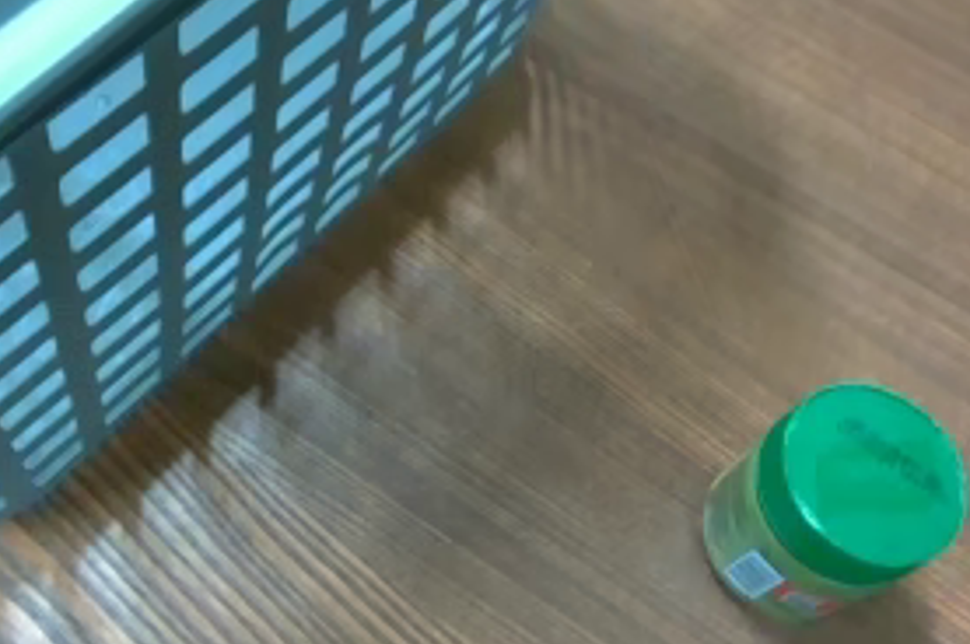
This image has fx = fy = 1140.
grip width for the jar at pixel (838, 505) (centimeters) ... 6.3
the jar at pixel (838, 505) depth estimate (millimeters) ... 375
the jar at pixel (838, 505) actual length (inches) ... 3.8
